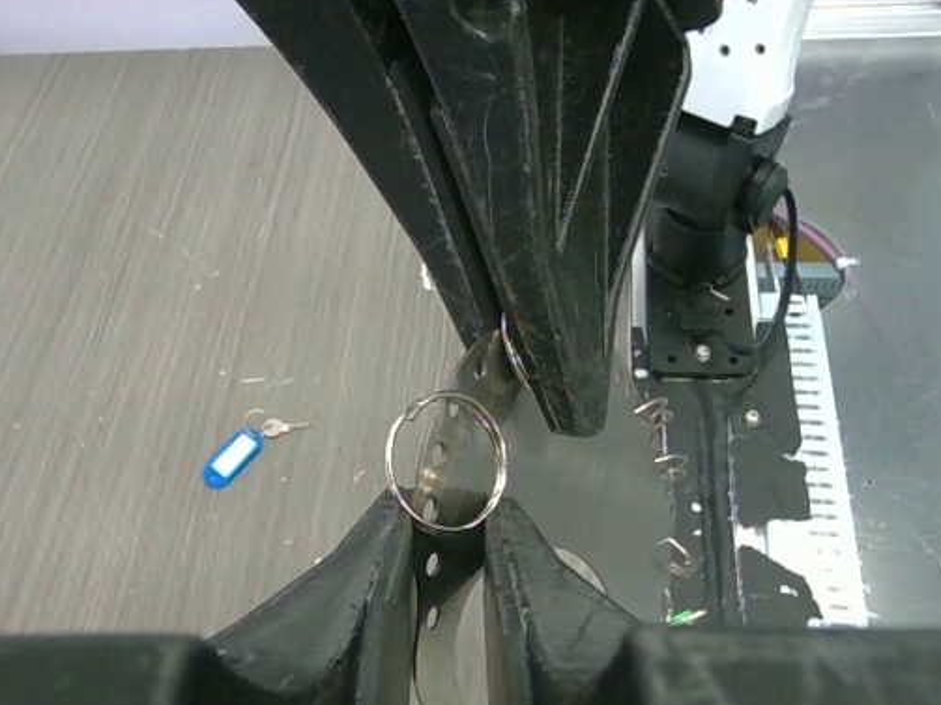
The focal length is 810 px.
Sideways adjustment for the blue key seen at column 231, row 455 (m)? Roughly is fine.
left: 0.15

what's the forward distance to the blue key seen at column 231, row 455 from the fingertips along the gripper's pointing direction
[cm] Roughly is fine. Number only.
24

